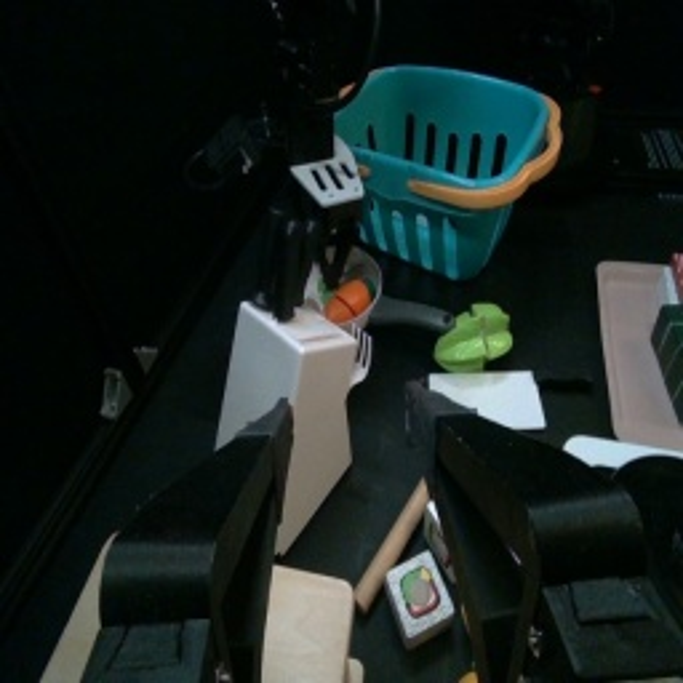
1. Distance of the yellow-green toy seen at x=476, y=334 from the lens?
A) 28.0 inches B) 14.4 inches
B) 14.4 inches
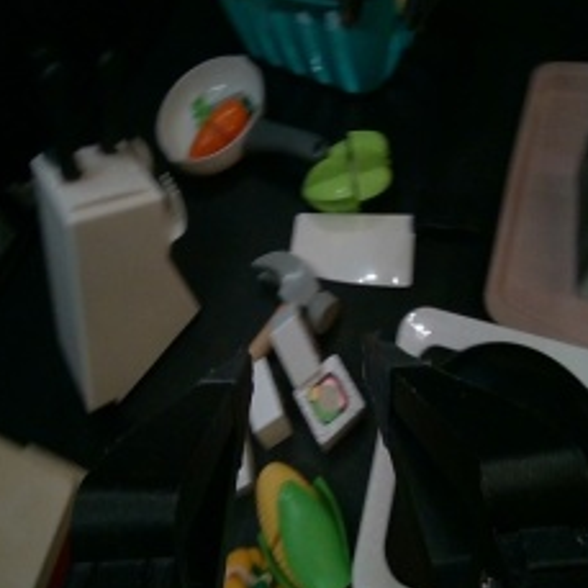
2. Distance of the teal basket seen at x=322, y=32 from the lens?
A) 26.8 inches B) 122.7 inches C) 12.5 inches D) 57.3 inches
C) 12.5 inches
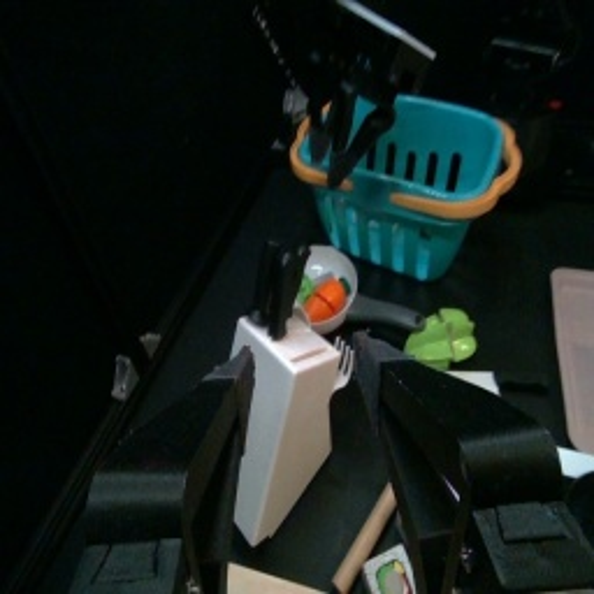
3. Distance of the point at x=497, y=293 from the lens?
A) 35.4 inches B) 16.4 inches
B) 16.4 inches
